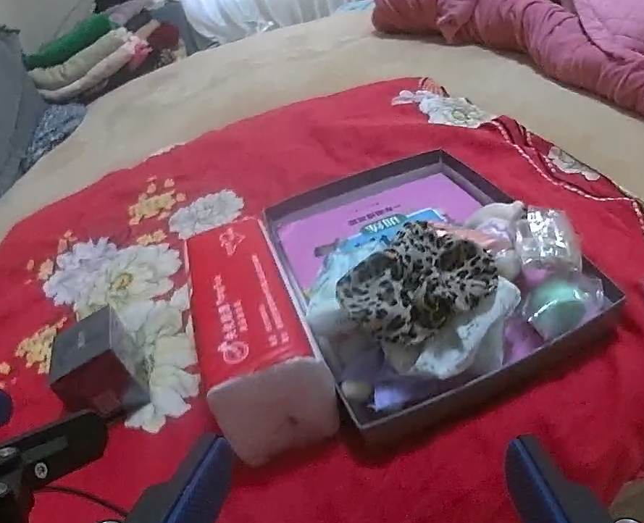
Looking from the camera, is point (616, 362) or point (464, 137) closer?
point (616, 362)

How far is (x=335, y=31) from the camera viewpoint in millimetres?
1435

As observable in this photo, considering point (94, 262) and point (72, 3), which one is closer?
point (94, 262)

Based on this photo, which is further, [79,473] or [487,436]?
[79,473]

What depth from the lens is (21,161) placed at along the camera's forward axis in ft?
4.240

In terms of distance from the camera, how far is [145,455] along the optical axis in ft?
1.038

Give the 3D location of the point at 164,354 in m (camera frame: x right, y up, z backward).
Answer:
(-0.154, -0.085, -0.408)

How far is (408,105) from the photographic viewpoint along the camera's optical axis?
2.193ft

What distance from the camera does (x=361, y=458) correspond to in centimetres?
27.4

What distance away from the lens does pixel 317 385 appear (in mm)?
267

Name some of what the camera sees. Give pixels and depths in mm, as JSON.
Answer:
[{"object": "tray", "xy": [591, 324], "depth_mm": 277}]

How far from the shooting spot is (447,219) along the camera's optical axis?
45.2 centimetres

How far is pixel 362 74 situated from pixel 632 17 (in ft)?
1.933

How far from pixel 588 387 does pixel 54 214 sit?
84.6 cm

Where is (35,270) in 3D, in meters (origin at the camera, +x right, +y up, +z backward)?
(-0.471, 0.002, -0.626)

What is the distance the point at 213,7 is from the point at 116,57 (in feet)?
3.332

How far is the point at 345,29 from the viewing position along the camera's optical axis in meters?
1.438

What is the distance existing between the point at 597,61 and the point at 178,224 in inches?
28.90
